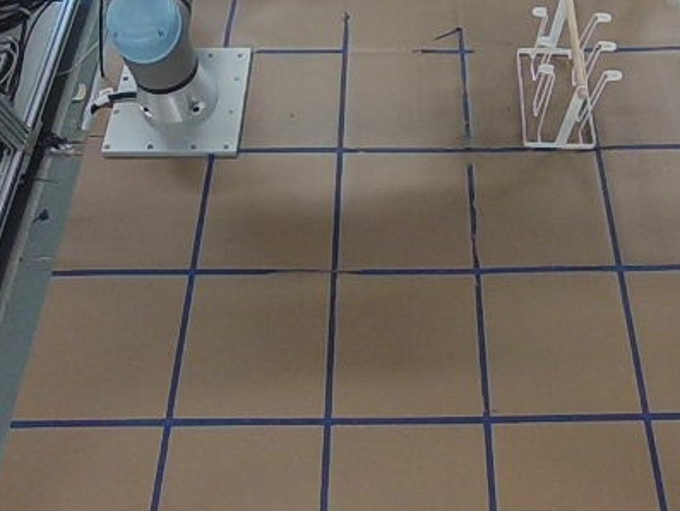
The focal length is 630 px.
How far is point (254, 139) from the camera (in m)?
1.20
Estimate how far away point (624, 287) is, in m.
1.04
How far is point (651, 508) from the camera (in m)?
0.88
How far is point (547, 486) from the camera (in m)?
0.90
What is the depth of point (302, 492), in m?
0.90
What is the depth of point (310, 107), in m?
1.23
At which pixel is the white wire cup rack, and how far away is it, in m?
(562, 83), 1.234 m
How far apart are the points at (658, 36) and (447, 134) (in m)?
0.50
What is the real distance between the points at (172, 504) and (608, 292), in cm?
73.4
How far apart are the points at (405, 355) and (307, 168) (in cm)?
38.4
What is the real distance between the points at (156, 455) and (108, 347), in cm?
19.0
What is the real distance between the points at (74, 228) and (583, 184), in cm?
90.6
